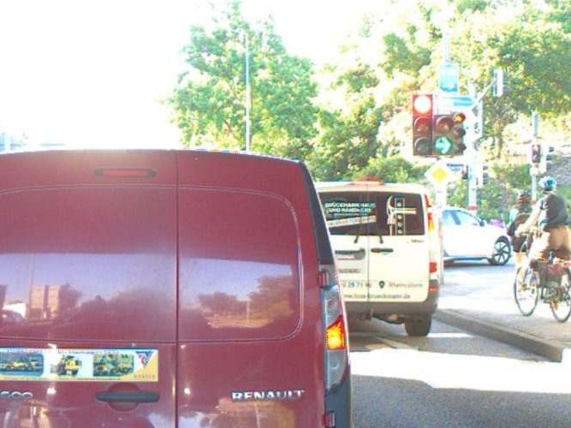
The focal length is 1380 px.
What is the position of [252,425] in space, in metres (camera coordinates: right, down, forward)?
(-0.12, 0.74, 5.09)

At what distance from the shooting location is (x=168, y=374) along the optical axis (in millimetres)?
4997

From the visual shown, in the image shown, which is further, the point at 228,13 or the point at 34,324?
the point at 228,13

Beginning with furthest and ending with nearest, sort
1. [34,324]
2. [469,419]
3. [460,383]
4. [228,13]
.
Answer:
[228,13] → [460,383] → [469,419] → [34,324]

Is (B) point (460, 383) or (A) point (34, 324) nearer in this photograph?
(A) point (34, 324)

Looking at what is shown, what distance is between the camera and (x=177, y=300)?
199 inches

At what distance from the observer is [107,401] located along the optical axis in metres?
5.03

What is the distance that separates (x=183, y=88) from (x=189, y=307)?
228ft

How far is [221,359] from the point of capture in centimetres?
505

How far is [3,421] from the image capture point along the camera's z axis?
498 cm

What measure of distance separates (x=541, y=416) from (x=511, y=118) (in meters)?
61.7

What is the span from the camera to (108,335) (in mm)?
5003

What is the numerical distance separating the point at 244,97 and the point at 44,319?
70.6m

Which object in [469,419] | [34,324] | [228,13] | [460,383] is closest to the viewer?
[34,324]

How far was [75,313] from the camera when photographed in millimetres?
5007

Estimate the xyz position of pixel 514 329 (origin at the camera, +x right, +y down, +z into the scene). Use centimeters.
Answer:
(276, 134, 1715)

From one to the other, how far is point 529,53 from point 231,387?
66287mm

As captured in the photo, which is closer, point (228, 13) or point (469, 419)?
point (469, 419)

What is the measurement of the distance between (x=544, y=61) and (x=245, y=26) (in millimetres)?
15142

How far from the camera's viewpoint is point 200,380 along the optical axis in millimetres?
5040

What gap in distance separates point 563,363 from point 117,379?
10.5m

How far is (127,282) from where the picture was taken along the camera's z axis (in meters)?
5.03

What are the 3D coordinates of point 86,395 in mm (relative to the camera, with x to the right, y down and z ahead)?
(-725, 629, 4977)
